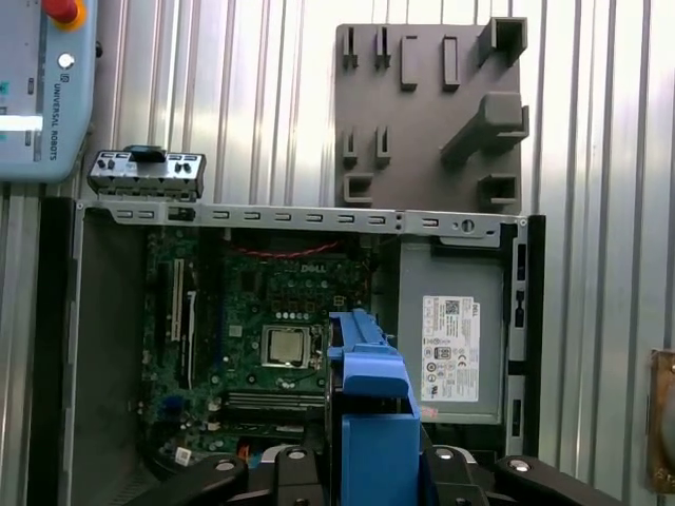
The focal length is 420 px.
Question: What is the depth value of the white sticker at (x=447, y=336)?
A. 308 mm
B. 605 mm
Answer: A

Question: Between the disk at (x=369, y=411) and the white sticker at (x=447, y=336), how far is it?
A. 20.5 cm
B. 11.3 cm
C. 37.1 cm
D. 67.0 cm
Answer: A

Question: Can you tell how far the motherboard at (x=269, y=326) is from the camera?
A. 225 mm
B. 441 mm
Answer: B

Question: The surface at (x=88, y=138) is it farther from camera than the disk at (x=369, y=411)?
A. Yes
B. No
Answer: A

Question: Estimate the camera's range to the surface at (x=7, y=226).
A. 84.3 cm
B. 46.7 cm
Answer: B

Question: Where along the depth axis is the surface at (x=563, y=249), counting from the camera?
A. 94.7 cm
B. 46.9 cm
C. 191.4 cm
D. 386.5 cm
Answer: B

